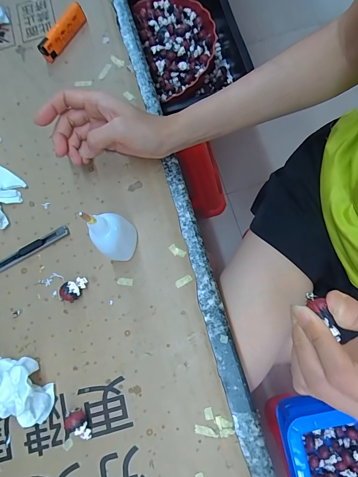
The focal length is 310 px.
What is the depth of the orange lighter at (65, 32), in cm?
41.3
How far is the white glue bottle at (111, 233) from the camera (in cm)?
31.6
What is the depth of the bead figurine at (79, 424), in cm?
30.7
